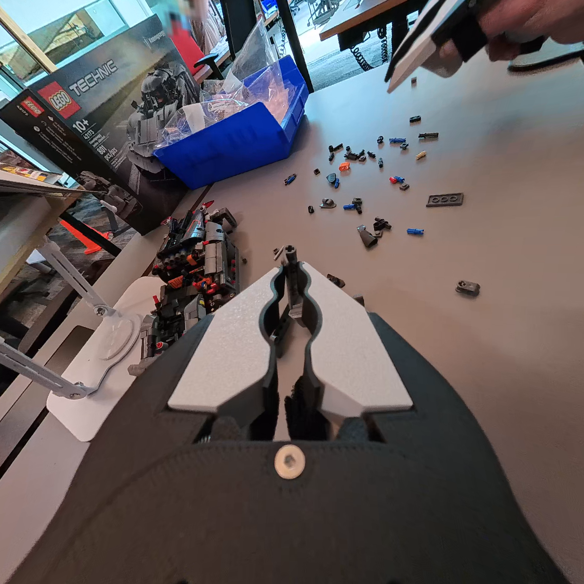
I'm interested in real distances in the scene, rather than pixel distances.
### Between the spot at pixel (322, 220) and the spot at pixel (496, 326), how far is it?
21.9 centimetres

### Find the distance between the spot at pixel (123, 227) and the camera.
297.2 centimetres

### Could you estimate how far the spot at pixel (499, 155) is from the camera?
26.4 centimetres

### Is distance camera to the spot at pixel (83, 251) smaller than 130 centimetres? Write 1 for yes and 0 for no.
0

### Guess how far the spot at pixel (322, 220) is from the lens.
32.7 centimetres

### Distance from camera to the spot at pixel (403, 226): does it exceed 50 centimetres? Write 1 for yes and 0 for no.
0

